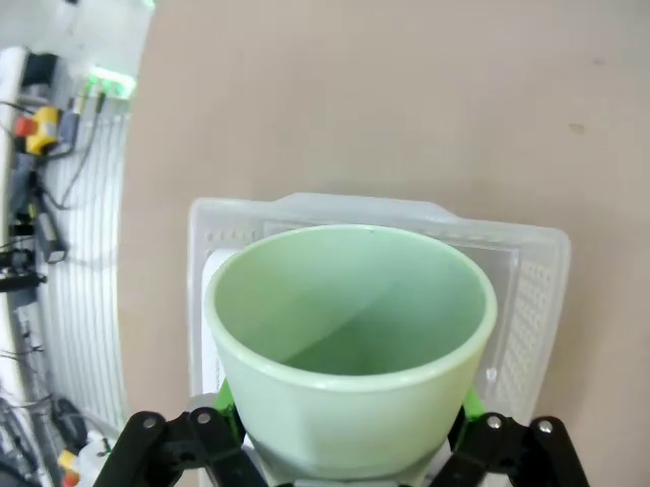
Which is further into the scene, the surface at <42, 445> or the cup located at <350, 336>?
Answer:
The more distant is the surface at <42, 445>.
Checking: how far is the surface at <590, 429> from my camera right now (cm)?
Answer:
It's roughly 20.5 centimetres from the lens.
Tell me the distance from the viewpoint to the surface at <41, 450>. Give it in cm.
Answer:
It's roughly 65.9 centimetres from the lens.
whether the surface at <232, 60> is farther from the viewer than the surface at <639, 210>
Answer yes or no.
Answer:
yes
